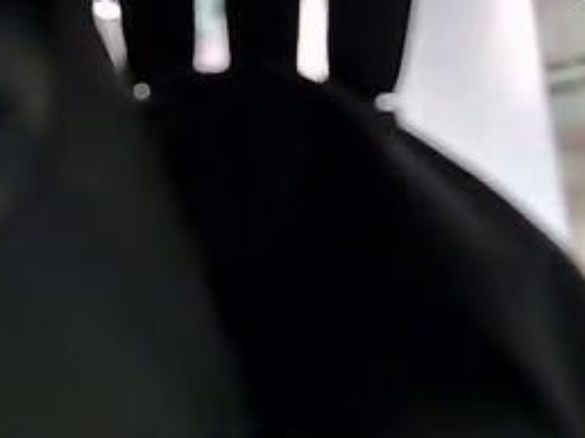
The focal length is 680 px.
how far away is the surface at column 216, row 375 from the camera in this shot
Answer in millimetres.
92 millimetres.
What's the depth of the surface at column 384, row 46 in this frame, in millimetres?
139 millimetres.
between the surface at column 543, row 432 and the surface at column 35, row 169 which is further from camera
The surface at column 543, row 432.
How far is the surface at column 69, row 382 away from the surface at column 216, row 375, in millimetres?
20 millimetres.
